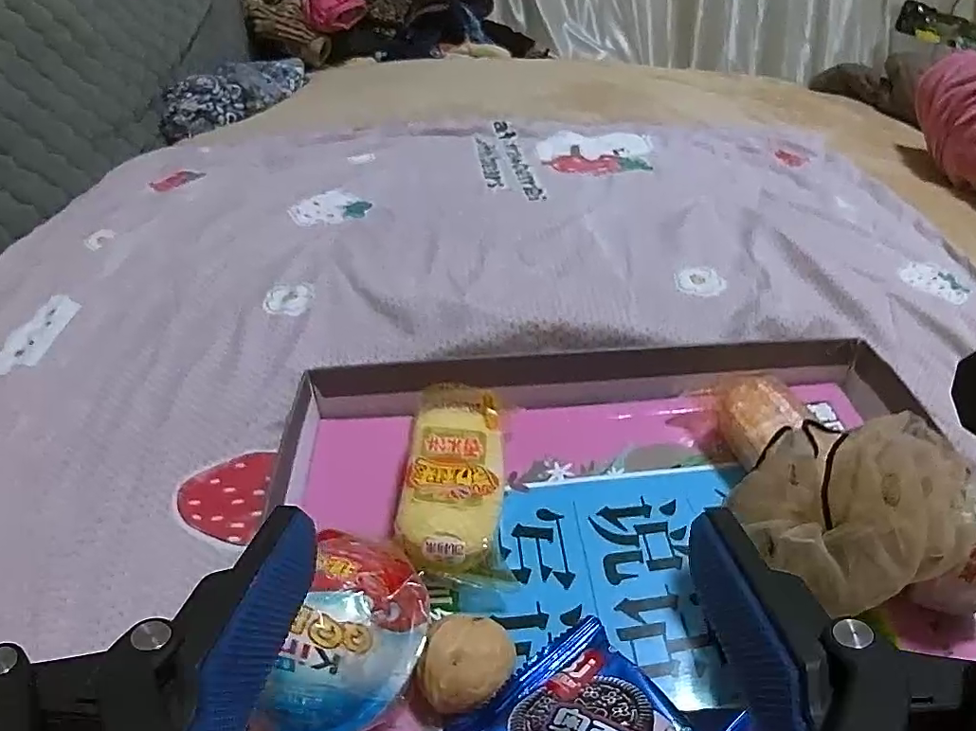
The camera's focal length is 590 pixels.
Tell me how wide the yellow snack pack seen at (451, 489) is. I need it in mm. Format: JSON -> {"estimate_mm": 39}
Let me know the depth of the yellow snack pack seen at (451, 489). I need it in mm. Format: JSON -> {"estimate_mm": 221}
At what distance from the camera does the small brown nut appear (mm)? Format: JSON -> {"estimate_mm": 164}
